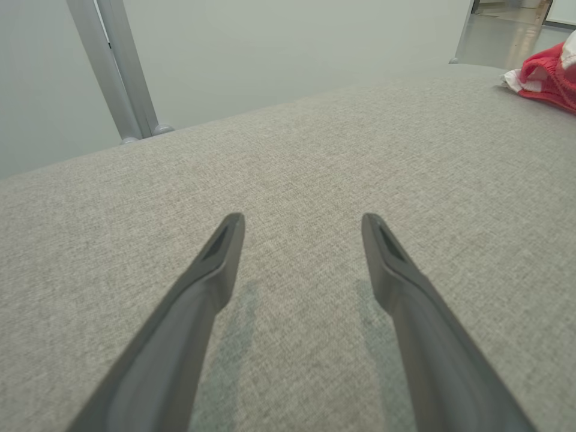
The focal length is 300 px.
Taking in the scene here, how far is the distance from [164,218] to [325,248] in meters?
0.087

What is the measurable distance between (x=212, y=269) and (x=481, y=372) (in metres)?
0.064

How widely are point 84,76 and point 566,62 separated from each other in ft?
2.004

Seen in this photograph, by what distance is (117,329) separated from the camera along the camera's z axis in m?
0.110

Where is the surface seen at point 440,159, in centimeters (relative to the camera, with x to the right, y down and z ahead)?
(10.6, -3.9, 20.0)

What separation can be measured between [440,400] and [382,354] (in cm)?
4.8

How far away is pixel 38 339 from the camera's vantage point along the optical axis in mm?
107

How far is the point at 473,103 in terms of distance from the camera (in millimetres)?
289

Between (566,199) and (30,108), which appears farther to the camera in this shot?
(30,108)

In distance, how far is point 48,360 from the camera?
101 mm

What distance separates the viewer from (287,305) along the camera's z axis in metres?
0.116

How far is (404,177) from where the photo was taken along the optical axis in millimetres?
183

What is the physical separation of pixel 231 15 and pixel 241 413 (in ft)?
1.994

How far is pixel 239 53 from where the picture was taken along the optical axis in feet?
1.850

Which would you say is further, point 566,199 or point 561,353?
point 566,199

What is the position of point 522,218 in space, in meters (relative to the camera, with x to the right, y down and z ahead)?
(0.127, 0.002, 0.154)

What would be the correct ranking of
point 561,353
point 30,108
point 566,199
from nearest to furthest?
point 561,353 → point 566,199 → point 30,108

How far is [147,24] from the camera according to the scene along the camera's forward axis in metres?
0.457

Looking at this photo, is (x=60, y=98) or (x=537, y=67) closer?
(x=537, y=67)

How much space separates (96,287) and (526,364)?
16.7cm

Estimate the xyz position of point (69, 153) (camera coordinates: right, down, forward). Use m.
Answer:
(-0.363, -0.104, 0.481)

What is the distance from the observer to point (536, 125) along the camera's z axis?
0.249m

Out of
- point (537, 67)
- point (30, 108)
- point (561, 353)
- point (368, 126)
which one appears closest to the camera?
point (561, 353)
